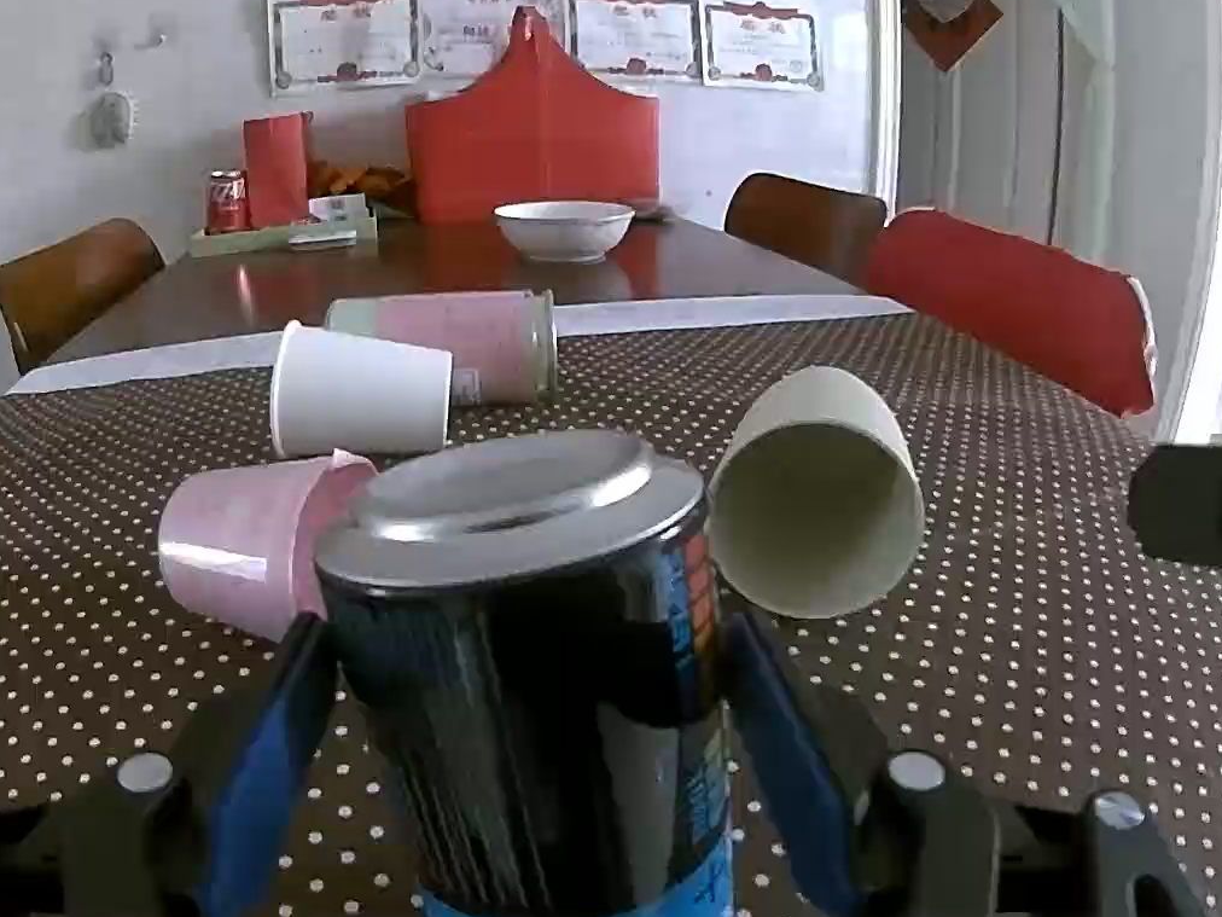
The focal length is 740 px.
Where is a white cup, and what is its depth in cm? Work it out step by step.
Position in the image: (342, 393)
Endpoints: (272, 387), (449, 404)
Size in the image = sqrt((449 - 272)**2 + (404 - 387)**2) = 178 px
Physical size ~ 8.9 cm
Depth = focal length * physical size / size in the image = 740 * 8.9 / 178 = 37.0 cm
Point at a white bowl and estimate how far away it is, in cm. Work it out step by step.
Position in the image: (551, 228)
Endpoints: (502, 231), (626, 231)
Size in the image = 626 - 502 = 124 px
Physical size ~ 14.5 cm
Depth = focal length * physical size / size in the image = 740 * 14.5 / 124 = 86.5 cm
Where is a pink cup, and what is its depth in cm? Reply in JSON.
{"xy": [242, 529], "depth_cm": 22.7}
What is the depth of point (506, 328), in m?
0.420
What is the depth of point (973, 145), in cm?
199.7
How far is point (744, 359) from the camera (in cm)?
52.2
